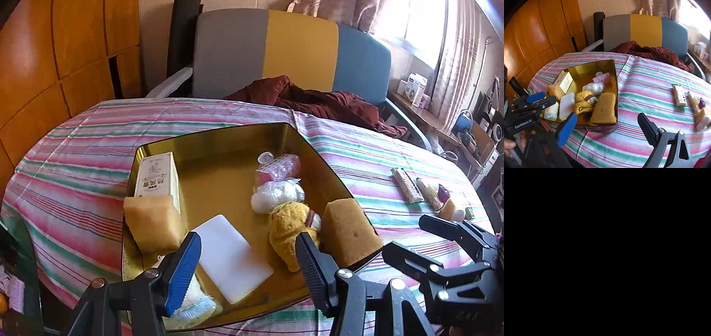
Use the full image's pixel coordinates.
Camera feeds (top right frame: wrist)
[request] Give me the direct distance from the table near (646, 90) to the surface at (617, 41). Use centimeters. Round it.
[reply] 86 centimeters.
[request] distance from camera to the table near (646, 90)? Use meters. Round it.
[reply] 0.25 meters.
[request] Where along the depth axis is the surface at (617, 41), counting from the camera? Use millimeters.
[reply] 853 millimeters.
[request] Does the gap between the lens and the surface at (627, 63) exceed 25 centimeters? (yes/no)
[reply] Yes.
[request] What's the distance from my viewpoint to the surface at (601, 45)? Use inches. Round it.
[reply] 39 inches.
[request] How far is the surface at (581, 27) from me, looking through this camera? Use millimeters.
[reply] 1034 millimeters.
